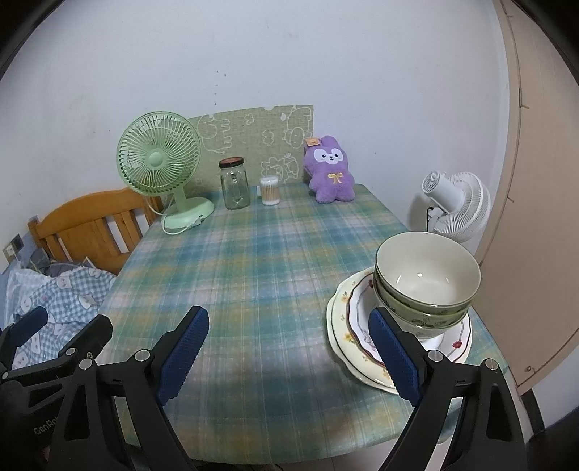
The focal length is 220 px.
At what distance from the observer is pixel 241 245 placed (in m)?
0.48

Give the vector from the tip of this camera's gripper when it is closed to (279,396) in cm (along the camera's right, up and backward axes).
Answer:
(-1.1, -13.9, -9.5)

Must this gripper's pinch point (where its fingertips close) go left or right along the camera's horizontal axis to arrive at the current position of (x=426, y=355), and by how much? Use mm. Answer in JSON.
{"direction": "right", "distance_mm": 53}

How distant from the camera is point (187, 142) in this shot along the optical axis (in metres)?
0.43

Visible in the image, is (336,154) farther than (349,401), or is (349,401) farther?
(336,154)

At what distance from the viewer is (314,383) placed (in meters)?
0.24

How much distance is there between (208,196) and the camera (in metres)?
0.72

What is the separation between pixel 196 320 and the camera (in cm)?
9.6

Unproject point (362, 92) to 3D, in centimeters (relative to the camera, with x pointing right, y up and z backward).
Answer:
(24.6, 51.5, -57.3)

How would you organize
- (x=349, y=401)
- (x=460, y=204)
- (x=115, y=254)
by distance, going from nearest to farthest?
1. (x=349, y=401)
2. (x=460, y=204)
3. (x=115, y=254)

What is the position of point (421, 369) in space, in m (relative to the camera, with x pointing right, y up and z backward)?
(0.049, -0.044, -0.062)

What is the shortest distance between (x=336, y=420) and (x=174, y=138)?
584 millimetres

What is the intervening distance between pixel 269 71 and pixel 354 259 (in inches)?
23.33

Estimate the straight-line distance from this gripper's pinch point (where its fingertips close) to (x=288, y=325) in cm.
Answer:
19.6

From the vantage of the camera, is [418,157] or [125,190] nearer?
[125,190]

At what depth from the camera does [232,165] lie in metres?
0.56

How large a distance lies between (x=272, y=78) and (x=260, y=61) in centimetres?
7.1

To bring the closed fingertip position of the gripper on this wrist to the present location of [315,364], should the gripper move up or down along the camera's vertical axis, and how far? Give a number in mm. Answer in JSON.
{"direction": "down", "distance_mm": 111}

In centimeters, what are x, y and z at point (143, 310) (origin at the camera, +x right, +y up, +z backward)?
(-26.2, -11.2, -33.4)

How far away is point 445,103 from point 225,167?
878mm

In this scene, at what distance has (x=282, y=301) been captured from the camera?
34.9cm

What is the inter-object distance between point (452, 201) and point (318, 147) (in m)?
0.51

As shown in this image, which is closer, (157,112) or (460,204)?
(157,112)

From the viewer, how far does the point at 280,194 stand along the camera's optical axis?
0.64 m

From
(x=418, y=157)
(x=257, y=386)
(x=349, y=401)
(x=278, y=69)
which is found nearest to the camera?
(x=349, y=401)

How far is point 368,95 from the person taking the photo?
0.58 meters

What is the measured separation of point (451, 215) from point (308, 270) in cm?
63.0
